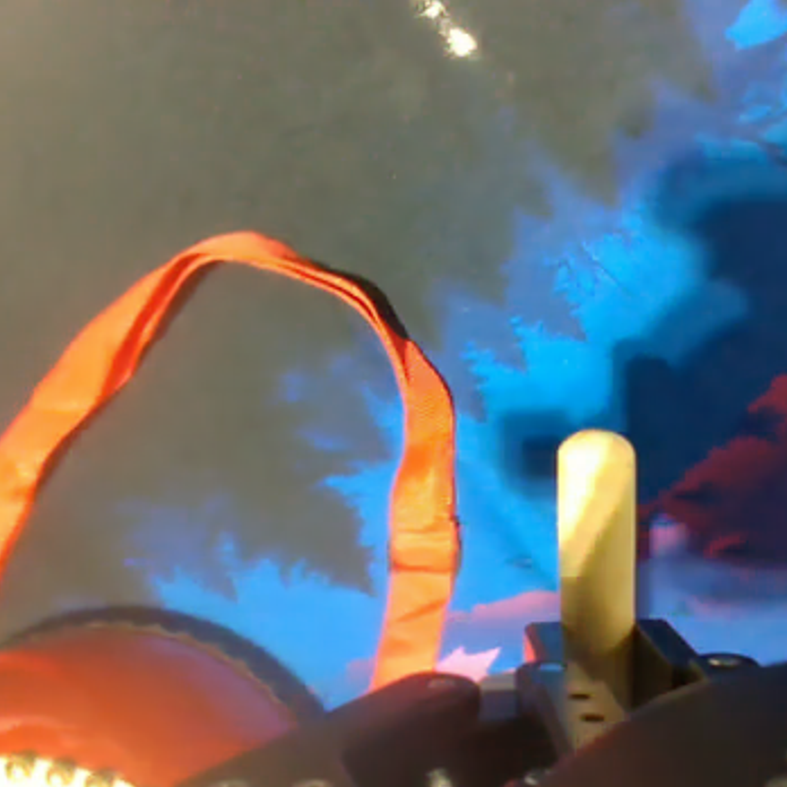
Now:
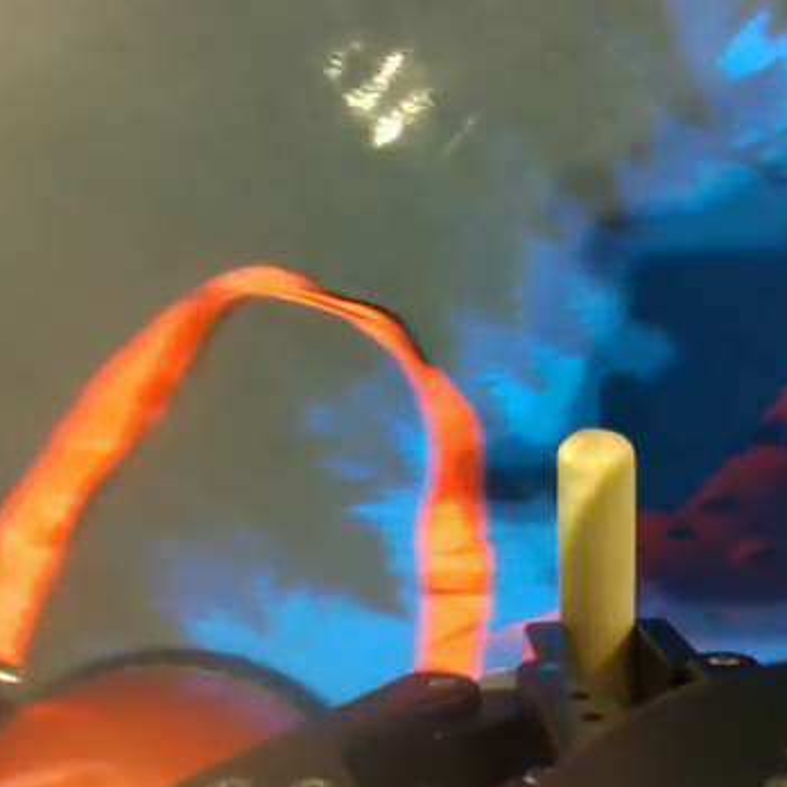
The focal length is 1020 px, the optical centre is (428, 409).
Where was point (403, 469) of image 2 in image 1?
[378, 443]
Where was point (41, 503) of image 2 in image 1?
[12, 458]
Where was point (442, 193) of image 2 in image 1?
[426, 159]
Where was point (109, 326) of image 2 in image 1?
[81, 283]
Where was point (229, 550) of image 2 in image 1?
[199, 515]
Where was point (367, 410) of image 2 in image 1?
[342, 380]
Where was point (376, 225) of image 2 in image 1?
[357, 189]
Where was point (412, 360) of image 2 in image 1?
[388, 332]
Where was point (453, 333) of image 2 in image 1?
[433, 306]
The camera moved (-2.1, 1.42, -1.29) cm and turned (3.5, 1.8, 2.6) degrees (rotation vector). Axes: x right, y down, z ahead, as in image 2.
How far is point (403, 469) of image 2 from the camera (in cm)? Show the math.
In image 1: (378, 443)
Lens distortion: small
Without the rotation = (378, 443) rotated by (-3.5, -1.8, -2.6) degrees = (349, 509)
Disparity in x = 349 − 403 = -54 px
Pixels from centre = 349 − 428 = -79 px
Depth = (focal length × move right − pixels from centre × move ahead) ÷ disparity = (1020 × (-2.1) − (-79) × (-1.29)) ÷ (-54) = (-2142 − 101.91) ÷ (-54) = -2243.91 ÷ (-54) = 41.6 cm
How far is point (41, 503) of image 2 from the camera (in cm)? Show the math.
In image 1: (12, 458)
Lens distortion: small
Without the rotation = (12, 458) rotated by (-3.5, -1.8, -2.6) degrees = (-24, 542)
Disparity in x = -24 − 41 = -65 px
Pixels from centre = -24 − 428 = -452 px
Depth = (focal length × move right − pixels from centre × move ahead) ÷ disparity = (1020 × (-2.1) − (-452) × (-1.29)) ÷ (-65) = (-2142 − 583.08) ÷ (-65) = -2725.08 ÷ (-65) = 41.9 cm
